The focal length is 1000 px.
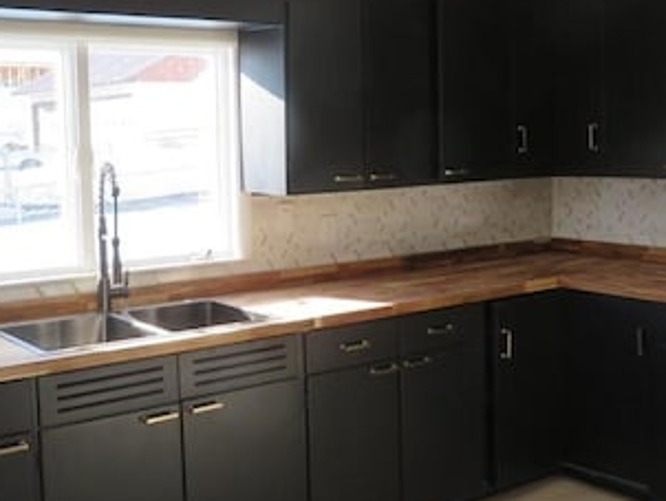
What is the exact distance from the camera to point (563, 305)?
4.30 metres

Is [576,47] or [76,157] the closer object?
[76,157]

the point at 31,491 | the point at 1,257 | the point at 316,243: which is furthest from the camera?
the point at 316,243

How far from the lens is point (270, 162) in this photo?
3.94 m

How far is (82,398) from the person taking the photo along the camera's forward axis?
309 cm

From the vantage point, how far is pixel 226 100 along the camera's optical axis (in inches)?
161

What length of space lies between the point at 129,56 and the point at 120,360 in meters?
1.30

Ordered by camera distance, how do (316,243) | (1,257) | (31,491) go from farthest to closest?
(316,243)
(1,257)
(31,491)

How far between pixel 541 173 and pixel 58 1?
2.35 metres

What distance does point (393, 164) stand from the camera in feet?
13.6

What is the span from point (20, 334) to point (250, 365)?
806 mm

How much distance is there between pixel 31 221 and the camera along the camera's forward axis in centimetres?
370

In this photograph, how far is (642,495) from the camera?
13.4 ft

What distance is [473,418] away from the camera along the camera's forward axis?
409 cm

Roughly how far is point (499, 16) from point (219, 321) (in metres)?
1.87

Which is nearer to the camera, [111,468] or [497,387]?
[111,468]

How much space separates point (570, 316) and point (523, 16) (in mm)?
1383

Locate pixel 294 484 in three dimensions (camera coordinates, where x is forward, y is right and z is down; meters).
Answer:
(3.58, -0.13, 0.83)

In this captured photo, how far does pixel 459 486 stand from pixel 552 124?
173 cm

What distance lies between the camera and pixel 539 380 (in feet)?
14.0

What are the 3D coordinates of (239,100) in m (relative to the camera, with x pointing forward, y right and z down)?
(4.09, -0.38, -0.62)

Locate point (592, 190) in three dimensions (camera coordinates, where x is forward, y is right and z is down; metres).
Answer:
(4.93, 1.30, -0.30)

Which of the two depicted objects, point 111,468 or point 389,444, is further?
point 389,444
